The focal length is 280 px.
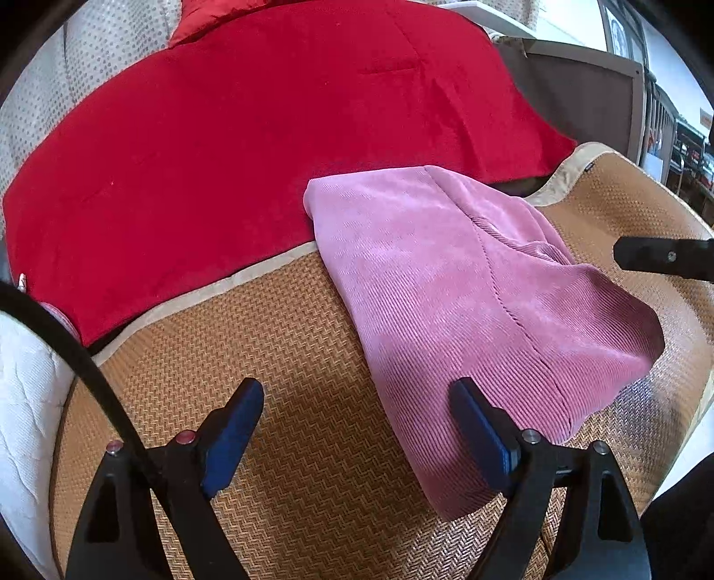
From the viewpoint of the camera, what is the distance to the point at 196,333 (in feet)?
0.844

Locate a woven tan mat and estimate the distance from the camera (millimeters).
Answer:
(290, 357), 222 millimeters

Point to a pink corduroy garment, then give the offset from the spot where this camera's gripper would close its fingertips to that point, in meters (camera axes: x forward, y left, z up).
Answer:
(468,290), offset (0.022, -0.067, 0.044)

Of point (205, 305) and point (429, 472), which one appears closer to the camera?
point (429, 472)

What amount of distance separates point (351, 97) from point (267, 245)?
26.5cm

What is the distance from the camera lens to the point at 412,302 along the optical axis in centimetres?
15.6

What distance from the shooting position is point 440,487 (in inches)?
3.76

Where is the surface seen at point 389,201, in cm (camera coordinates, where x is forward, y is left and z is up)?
(22.2, -2.9, 8.9)

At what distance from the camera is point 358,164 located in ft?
1.137

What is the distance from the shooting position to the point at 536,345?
11.6cm

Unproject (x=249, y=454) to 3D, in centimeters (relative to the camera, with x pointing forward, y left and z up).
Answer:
(16.3, 7.6, -10.6)

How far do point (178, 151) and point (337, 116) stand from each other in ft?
0.818

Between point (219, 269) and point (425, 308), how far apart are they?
0.293 meters

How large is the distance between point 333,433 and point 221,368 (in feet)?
0.398

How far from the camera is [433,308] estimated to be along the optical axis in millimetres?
149

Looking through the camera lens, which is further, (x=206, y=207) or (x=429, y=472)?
(x=206, y=207)

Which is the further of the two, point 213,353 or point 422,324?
point 213,353

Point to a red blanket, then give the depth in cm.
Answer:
(267,134), 32.4 cm

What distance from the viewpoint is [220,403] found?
19.4cm

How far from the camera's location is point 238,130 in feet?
1.036
